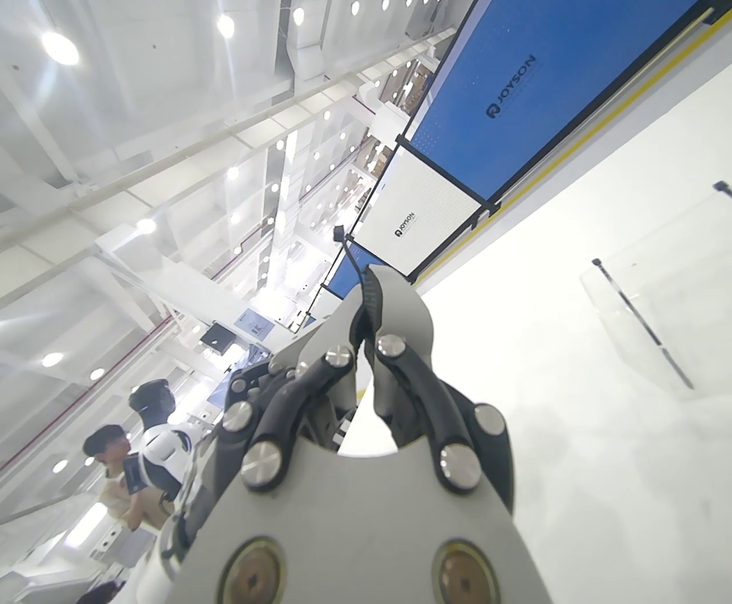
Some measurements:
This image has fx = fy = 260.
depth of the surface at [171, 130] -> 3.57 m.
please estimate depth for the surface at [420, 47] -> 6.13 m.
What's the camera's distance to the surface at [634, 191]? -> 0.27 m.
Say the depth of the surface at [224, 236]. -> 5.07 m.
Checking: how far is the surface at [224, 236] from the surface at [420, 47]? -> 6.36 m.
